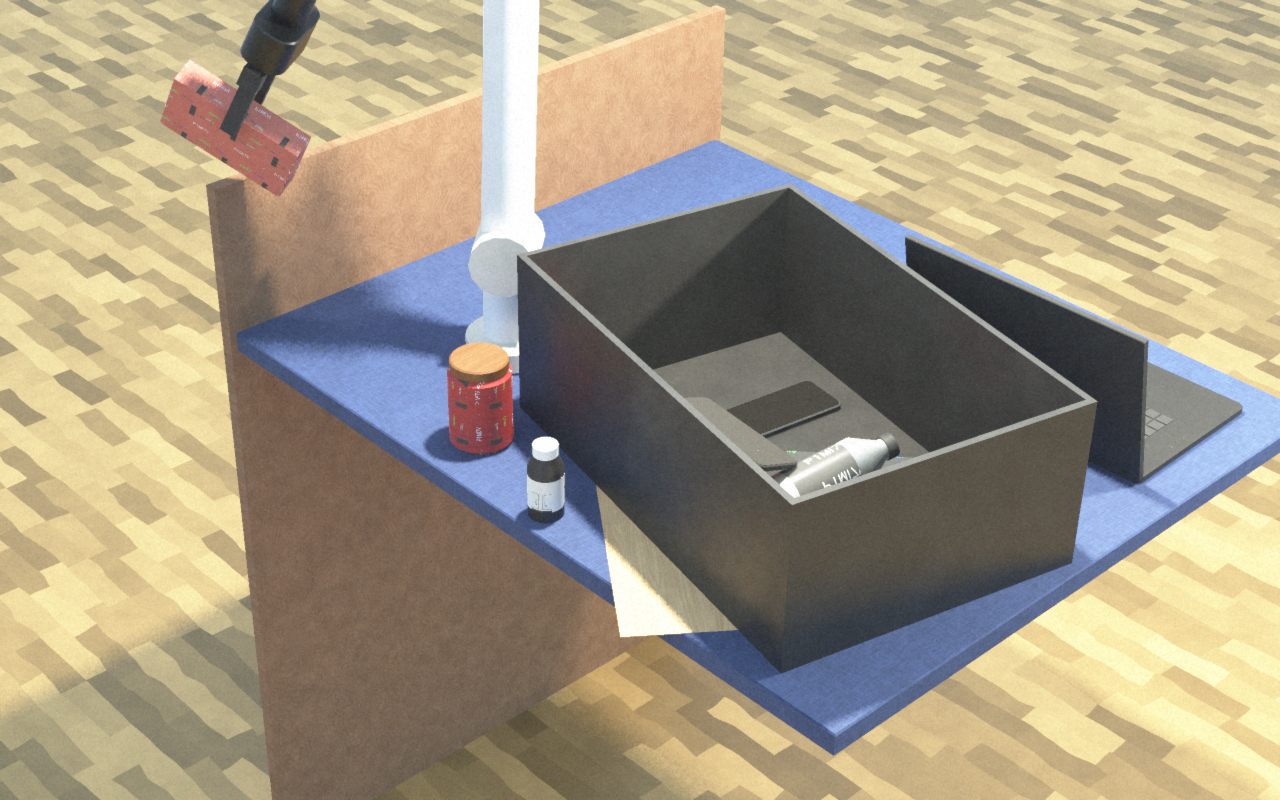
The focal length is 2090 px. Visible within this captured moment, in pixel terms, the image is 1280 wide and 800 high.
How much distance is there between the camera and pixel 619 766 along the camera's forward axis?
3.485 metres

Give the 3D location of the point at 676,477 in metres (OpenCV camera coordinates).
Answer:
(0.040, 0.086, 2.320)

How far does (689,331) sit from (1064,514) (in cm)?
60.6

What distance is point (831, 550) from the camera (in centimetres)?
217.1

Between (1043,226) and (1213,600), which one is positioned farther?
(1043,226)

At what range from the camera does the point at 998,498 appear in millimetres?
2272

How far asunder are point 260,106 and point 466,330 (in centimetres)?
39.7

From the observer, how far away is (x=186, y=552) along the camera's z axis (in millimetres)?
3965

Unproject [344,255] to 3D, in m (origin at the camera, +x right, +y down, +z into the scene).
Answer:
(-0.407, -0.199, 2.881)

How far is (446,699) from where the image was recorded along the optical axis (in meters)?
3.436

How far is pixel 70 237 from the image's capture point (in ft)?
16.453

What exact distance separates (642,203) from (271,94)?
2.828 metres

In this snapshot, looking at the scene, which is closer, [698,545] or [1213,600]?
[698,545]

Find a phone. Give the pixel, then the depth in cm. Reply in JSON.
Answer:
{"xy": [744, 436], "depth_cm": 240.2}

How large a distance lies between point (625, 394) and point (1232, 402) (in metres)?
0.827

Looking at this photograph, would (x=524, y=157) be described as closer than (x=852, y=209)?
Yes

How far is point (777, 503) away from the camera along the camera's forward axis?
2.133 metres

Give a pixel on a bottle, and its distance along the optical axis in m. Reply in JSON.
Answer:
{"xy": [545, 482], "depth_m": 2.417}

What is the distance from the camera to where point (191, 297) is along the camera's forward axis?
15.686 feet
